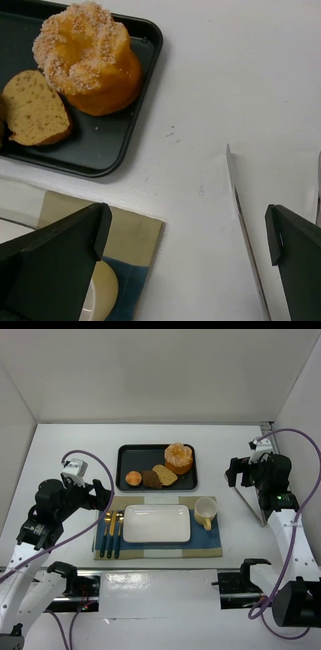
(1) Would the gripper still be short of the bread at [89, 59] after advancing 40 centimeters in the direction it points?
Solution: No.
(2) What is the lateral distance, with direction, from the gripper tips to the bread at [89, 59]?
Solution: 12.1 centimeters left.
